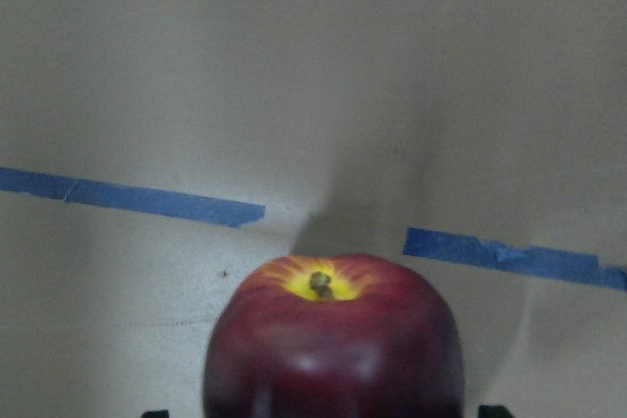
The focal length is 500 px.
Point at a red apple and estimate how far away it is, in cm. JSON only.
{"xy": [335, 373], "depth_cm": 12.3}
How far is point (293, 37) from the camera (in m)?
0.166
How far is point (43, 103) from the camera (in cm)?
19.6
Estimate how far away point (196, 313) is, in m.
0.200
